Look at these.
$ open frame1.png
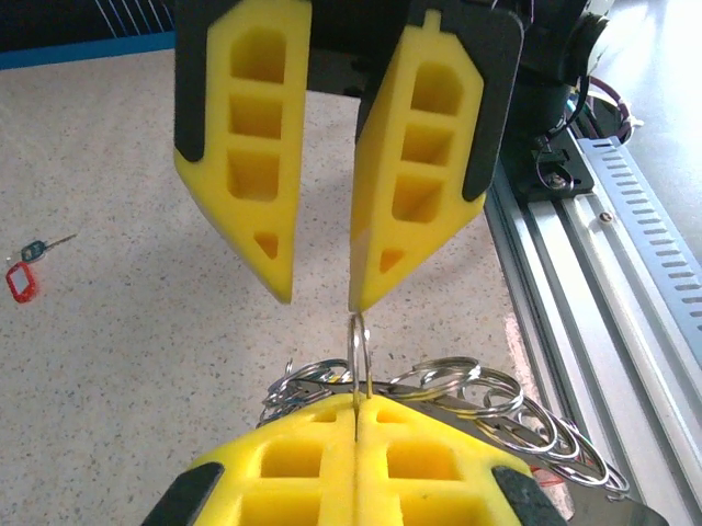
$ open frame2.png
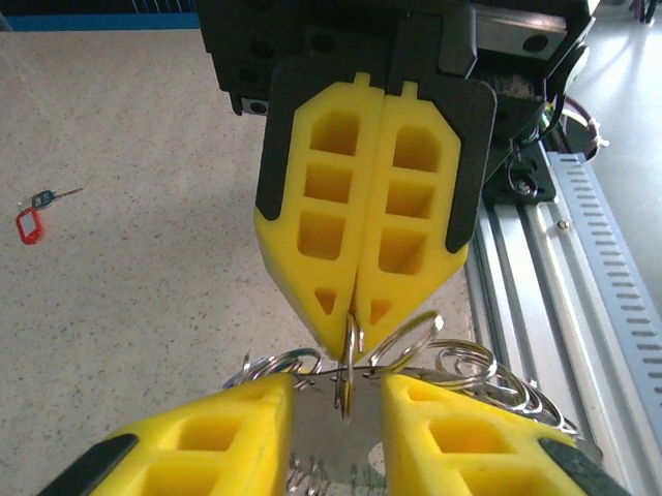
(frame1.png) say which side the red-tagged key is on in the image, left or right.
Left.
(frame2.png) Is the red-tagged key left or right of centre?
Left.
